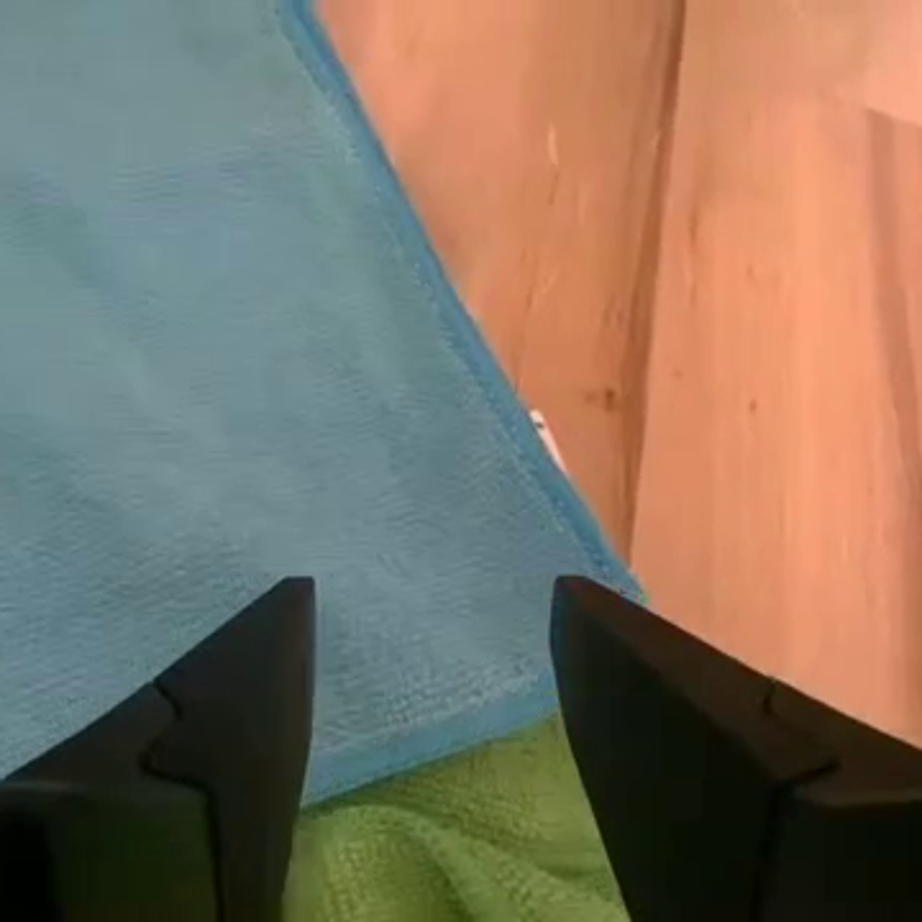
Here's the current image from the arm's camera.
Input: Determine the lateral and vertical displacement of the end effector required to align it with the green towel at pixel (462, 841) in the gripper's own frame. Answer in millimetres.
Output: Go 6mm right and 55mm down.
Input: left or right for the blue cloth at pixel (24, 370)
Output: Should be left.
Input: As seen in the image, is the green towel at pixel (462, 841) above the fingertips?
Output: No.
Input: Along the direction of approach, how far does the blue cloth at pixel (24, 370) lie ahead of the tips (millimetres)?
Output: About 81mm along the axis.
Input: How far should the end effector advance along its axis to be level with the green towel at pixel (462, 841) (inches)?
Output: The green towel at pixel (462, 841): 0.6in.
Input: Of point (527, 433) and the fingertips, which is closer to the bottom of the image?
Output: The fingertips are closer to the bottom edge than point (527, 433).
